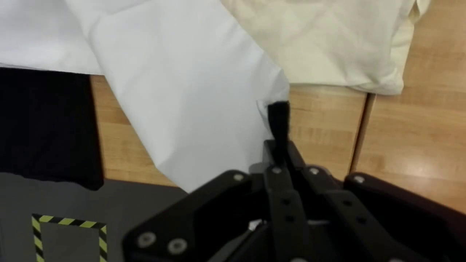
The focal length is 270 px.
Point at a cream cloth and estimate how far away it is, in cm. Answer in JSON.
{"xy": [338, 47], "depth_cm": 35.2}
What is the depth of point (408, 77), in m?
0.36
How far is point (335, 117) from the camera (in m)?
0.38
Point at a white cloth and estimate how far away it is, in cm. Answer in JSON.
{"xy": [196, 91], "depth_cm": 18.3}
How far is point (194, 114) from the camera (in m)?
0.18
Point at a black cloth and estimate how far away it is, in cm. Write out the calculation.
Pixel: (47, 124)
Edges: (52, 71), (52, 181)
Size in pixels = 181 − 71 = 110 px
Actual size ≈ 18.0 cm
Depth = focal length × actual size / size in pixels = 270 × 18.0 / 110 = 44.2 cm
